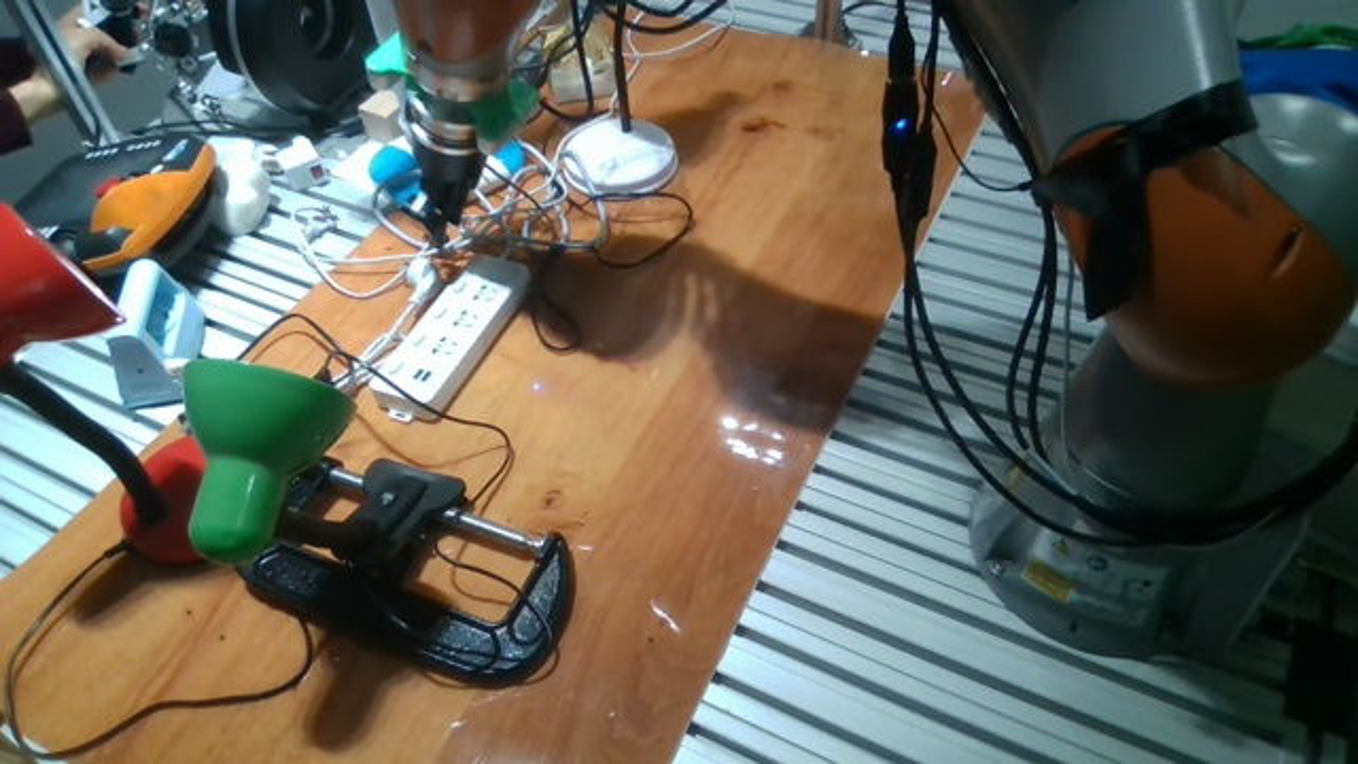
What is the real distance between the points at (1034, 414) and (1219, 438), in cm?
12.5
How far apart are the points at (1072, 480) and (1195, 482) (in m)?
0.078
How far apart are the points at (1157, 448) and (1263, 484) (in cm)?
8.5
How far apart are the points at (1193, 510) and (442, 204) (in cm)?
75.6
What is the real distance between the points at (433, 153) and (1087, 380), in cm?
62.9
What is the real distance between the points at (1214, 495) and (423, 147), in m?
0.744
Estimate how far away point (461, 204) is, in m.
1.087
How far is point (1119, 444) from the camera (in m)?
0.667
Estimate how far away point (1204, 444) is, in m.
0.651
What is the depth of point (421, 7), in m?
0.778
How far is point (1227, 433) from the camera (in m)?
0.650
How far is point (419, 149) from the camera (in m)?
0.963
